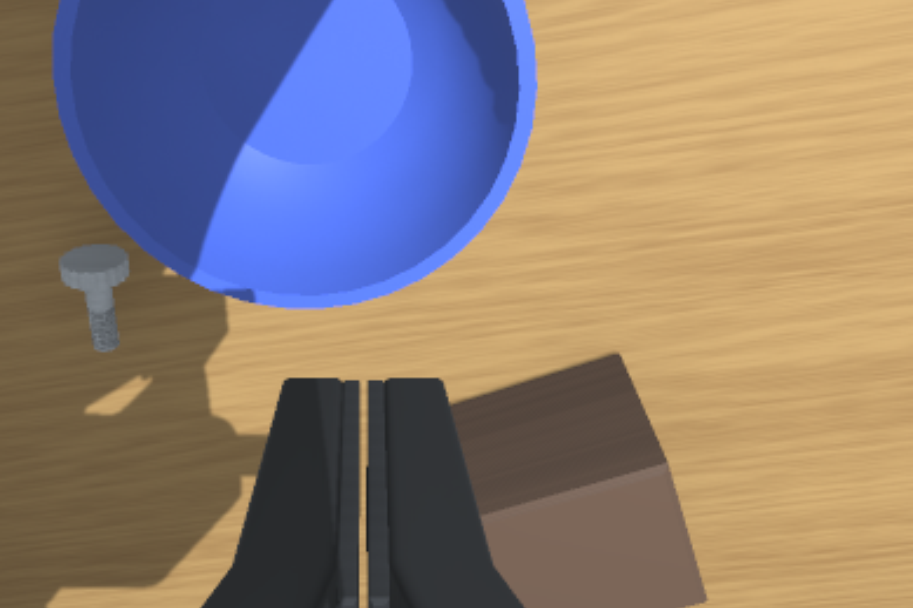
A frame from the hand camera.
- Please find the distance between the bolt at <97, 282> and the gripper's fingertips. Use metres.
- 0.113 m
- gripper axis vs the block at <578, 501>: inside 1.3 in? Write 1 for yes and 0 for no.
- 0
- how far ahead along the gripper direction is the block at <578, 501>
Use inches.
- 2.4 in
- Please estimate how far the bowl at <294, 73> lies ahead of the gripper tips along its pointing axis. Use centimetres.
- 10.1 cm
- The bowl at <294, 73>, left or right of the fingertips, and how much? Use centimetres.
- left by 1.4 cm
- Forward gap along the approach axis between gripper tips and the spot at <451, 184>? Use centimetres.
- 8.6 cm
